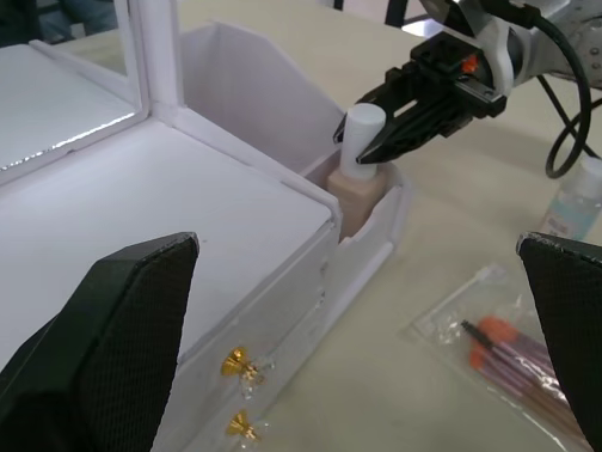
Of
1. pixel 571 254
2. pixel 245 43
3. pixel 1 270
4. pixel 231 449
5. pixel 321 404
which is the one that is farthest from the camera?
pixel 245 43

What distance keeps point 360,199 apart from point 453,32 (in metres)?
0.123

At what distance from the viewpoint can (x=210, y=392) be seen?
0.627 ft

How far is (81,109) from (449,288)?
0.277 metres

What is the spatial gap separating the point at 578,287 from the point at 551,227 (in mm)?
294

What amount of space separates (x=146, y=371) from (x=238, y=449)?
8.25 inches

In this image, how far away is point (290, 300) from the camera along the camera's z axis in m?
0.224

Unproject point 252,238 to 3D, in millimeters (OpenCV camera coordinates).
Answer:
(-22, 5, 210)

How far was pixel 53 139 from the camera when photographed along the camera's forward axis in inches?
9.38

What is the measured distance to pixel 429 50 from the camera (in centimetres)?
30.4

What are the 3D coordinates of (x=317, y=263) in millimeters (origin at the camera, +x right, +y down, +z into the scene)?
(8, 18, 232)

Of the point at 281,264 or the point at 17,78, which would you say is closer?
the point at 281,264

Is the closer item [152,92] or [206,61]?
[152,92]

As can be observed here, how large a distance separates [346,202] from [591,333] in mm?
244

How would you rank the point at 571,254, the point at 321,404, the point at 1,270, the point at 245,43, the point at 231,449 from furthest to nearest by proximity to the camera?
1. the point at 245,43
2. the point at 321,404
3. the point at 231,449
4. the point at 1,270
5. the point at 571,254

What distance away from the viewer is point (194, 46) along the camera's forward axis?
1.136 ft

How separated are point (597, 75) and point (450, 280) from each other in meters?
0.179

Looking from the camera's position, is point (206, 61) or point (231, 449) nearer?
point (231, 449)

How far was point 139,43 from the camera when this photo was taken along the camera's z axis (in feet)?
0.787

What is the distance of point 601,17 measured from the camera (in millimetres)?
295

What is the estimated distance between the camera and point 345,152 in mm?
304

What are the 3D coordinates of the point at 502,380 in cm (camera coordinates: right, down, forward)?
(12.8, 9.8, 29.7)

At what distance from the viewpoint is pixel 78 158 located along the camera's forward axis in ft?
0.782
